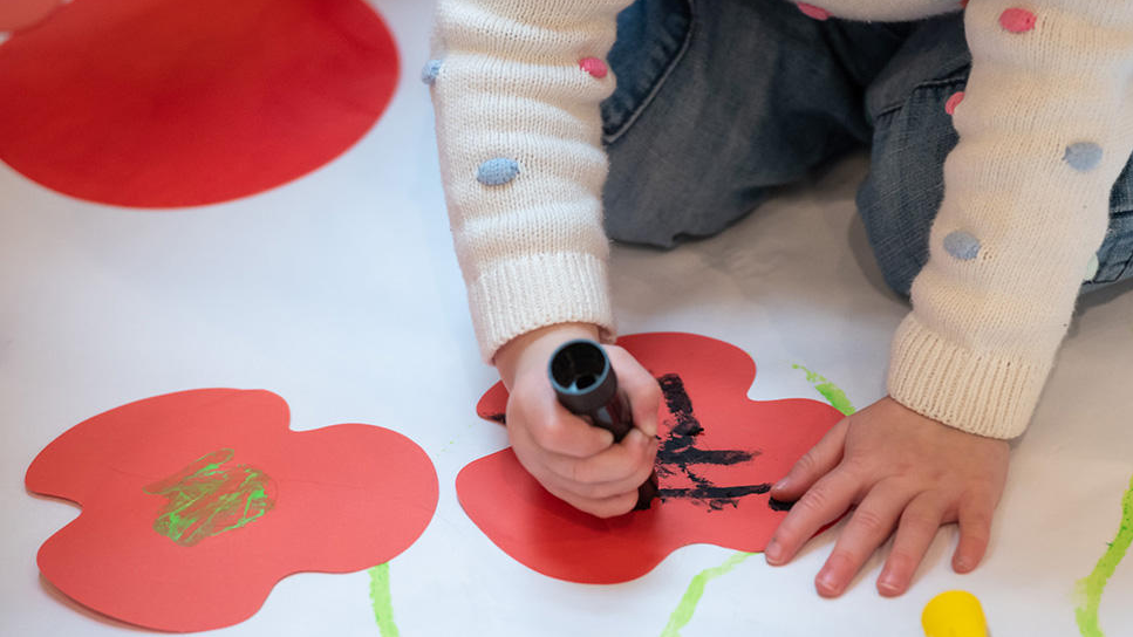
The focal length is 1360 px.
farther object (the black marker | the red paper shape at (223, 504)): red paper shape
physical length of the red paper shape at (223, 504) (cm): 18.0
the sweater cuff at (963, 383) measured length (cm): 6.9
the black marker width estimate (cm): 2.0
